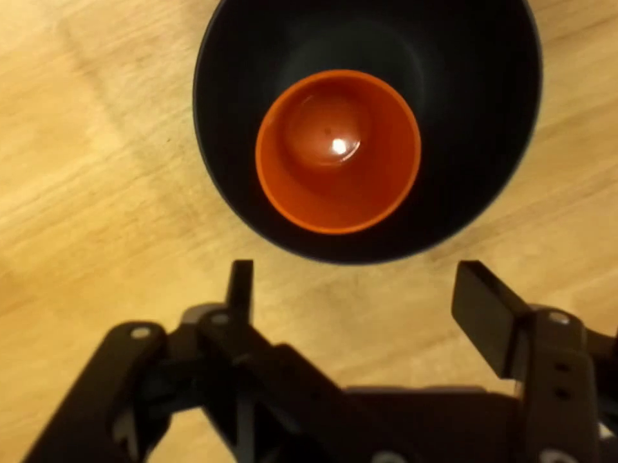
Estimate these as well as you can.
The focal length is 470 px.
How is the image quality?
The image is a bit soft and blurry, with warm lighting.

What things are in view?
An orange-red cup or small bowl, a larger black bowl, a wooden surface and a black gripper are in view.

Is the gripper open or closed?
The gripper is open, with its fingers spread apart.

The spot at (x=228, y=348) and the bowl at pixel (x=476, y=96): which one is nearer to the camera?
spot at (x=228, y=348)

